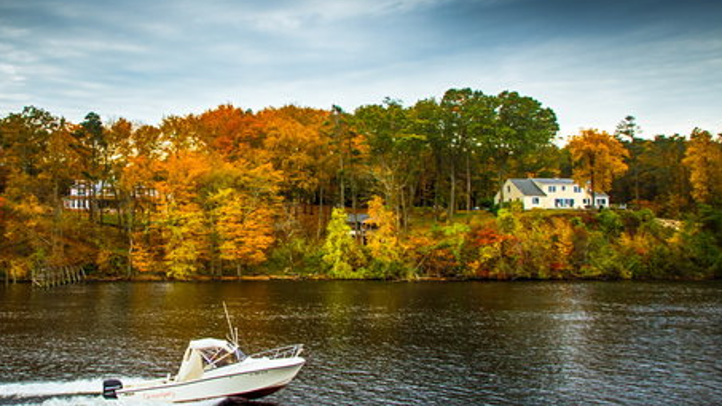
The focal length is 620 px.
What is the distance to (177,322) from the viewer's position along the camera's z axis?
50.1 m

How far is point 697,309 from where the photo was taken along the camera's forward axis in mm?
60318

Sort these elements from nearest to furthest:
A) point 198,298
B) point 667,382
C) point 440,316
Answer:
point 667,382 → point 440,316 → point 198,298

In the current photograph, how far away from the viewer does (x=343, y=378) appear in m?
34.2

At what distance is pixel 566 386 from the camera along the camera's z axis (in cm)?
3345

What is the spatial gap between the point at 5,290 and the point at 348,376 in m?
55.8

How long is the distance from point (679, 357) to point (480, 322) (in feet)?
51.4

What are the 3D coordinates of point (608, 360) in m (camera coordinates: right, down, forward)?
(15.10, 9.70, 38.99)

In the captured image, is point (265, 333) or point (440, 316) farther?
point (440, 316)

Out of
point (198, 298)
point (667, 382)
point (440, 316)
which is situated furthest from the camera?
point (198, 298)

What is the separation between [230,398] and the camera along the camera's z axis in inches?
1222

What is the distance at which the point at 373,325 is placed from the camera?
164 feet

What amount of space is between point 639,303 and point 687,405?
3635cm

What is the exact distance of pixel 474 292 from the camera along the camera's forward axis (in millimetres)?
73500

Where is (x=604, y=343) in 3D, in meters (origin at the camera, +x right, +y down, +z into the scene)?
(16.87, 9.75, 44.08)

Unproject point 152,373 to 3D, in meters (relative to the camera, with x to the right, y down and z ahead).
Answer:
(-11.74, 9.56, 34.28)

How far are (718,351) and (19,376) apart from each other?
42.9 m

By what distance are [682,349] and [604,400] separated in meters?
14.6

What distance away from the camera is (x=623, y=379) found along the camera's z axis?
3482 cm

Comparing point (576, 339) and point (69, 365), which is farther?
point (576, 339)

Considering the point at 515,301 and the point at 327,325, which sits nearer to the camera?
the point at 327,325

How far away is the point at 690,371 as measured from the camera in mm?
36603

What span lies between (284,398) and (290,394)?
0.74 m
